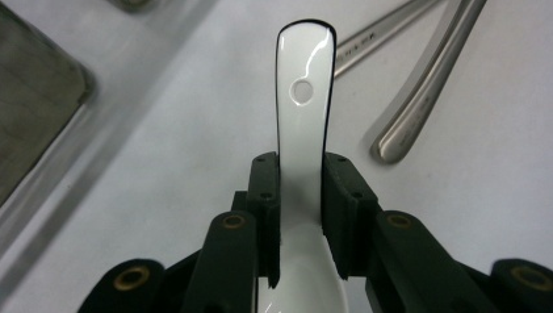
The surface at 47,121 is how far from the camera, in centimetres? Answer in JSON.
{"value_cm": 11.1}
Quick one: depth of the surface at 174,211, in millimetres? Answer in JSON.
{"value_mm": 129}
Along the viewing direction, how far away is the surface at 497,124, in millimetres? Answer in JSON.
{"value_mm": 152}
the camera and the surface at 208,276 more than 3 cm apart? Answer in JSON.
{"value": true}
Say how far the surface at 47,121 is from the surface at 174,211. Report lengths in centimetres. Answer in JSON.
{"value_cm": 6.1}
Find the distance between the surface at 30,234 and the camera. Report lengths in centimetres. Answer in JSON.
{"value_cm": 12.2}
